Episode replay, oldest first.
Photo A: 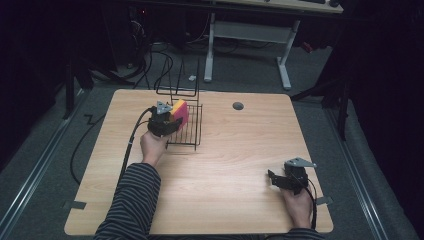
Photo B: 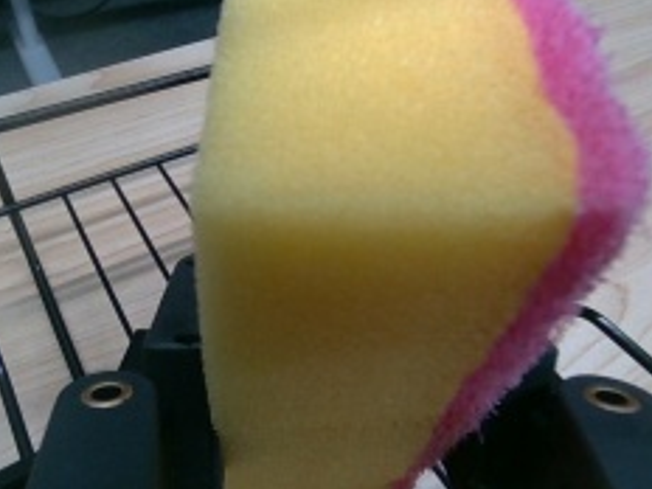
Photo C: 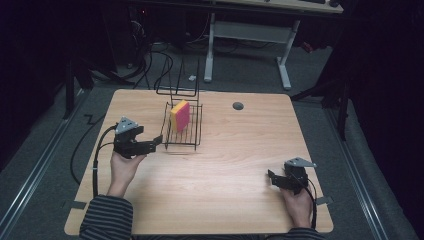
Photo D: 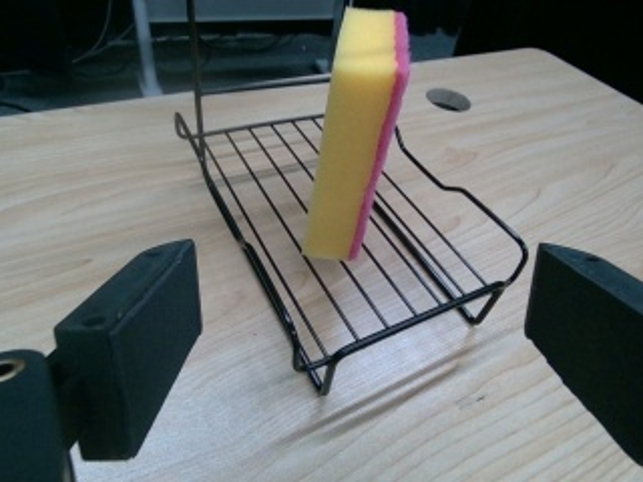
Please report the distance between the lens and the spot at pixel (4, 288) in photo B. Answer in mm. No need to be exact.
216 mm

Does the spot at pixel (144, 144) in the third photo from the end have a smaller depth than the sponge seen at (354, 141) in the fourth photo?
no

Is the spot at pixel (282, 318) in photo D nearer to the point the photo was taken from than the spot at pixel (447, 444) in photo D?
no

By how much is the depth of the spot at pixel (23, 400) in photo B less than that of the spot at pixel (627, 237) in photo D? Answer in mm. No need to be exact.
160 mm

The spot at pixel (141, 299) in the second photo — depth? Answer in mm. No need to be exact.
219 mm

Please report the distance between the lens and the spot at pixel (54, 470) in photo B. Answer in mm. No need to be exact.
57 mm

